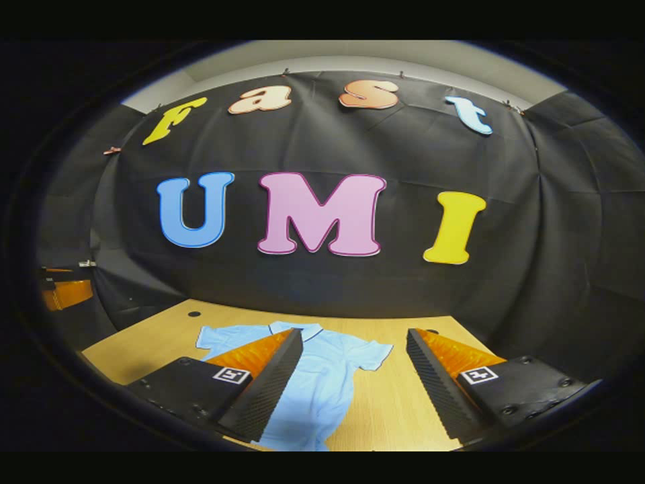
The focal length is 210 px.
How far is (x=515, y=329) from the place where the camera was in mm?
470

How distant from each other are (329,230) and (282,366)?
53.6 cm

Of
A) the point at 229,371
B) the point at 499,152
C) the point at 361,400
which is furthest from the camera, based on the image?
the point at 499,152

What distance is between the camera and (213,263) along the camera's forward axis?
68.4 centimetres

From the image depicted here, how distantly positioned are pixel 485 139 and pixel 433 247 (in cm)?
54.9

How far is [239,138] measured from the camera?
1.818 ft

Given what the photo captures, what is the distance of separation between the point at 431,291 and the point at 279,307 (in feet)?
1.902

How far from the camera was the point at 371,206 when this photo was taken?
583mm

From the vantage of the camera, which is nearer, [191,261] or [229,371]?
[229,371]

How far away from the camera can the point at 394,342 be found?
21.83 inches

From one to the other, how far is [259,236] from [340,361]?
19.60 inches

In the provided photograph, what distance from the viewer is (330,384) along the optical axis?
1.184 feet

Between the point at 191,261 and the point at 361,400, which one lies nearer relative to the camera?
the point at 361,400

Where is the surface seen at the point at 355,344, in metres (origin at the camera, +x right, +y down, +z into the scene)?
(0.091, 0.358, 0.550)

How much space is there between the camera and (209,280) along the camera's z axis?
0.707m

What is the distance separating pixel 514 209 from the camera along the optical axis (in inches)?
19.97

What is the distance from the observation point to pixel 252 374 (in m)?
0.074

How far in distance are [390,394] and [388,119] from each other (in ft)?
2.820

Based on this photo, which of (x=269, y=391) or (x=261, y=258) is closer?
(x=269, y=391)

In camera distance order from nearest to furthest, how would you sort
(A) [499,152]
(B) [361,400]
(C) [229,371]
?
(C) [229,371]
(B) [361,400]
(A) [499,152]

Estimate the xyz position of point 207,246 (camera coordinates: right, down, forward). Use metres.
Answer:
(-0.432, 0.007, 0.656)

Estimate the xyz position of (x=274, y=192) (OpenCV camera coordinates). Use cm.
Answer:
(-15.0, -17.1, 59.3)

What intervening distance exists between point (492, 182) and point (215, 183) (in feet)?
3.213
